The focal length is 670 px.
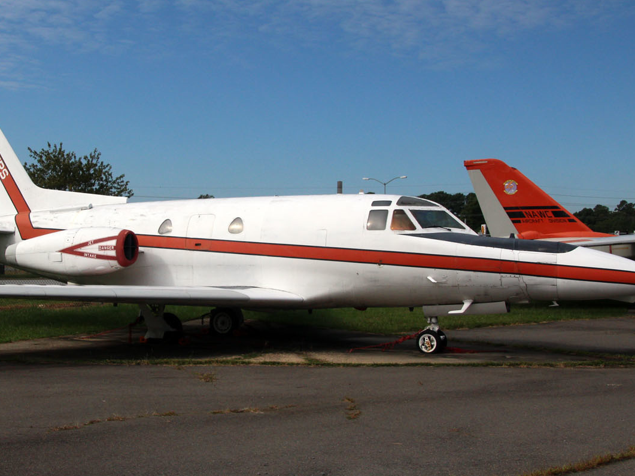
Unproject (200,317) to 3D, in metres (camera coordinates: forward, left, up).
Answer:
(17.18, 3.05, -2.07)

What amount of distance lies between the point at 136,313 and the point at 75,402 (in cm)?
1170

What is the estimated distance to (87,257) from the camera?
43.1ft

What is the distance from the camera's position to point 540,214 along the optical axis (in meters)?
24.0

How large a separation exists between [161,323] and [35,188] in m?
5.58

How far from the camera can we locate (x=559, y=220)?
23.9m

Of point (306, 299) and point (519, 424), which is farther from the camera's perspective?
point (306, 299)

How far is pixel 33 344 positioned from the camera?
12284mm

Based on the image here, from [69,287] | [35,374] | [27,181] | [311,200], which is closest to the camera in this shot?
[35,374]

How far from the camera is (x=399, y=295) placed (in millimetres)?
11415

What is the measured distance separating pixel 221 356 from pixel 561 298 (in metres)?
5.43

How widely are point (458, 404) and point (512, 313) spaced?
1363cm

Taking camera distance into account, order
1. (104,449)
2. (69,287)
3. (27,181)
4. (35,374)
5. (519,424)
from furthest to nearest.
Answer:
(27,181) → (69,287) → (35,374) → (519,424) → (104,449)

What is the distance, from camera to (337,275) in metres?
11.7

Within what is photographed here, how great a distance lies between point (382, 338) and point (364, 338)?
1.31 feet

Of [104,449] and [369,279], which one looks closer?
[104,449]

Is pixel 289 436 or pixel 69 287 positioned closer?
pixel 289 436

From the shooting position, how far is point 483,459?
511 cm

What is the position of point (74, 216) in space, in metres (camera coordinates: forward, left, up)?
(14.79, 5.53, 0.50)

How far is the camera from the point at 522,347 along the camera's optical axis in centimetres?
1270

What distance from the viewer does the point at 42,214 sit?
49.5ft

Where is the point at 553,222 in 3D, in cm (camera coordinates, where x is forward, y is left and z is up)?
(2392, -810, 54)

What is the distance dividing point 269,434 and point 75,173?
4292 centimetres
